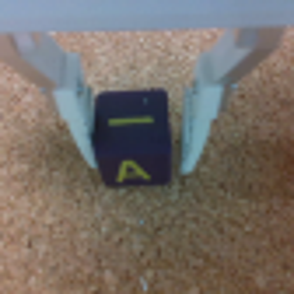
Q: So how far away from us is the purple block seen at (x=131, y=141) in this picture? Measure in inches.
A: 6.4 in.
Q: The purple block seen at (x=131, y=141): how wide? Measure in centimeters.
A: 3.3 cm.
